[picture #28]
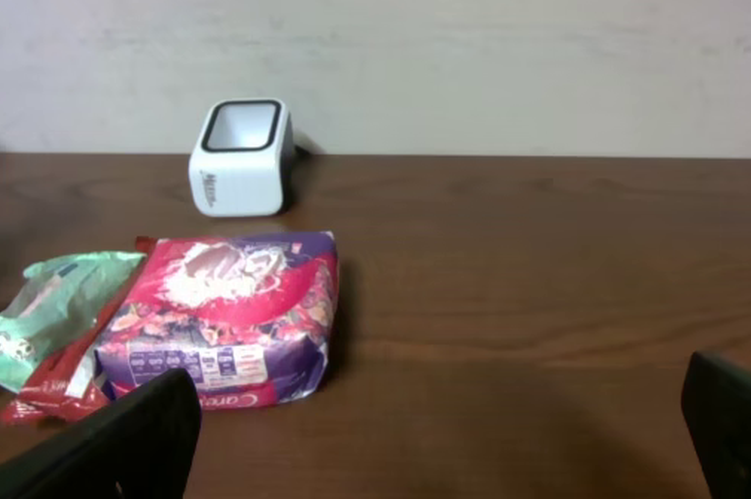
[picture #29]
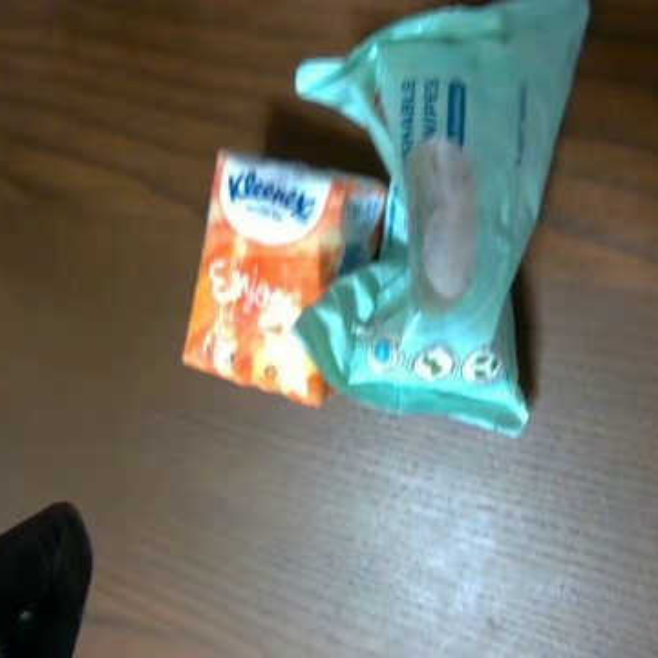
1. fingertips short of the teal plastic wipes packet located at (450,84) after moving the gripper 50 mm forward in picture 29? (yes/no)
yes
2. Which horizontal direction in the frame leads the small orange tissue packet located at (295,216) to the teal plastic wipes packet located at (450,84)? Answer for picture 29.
right
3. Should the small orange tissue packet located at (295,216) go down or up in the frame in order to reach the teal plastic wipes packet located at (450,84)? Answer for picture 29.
up
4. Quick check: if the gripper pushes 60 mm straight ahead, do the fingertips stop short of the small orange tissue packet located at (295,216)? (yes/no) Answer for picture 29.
yes
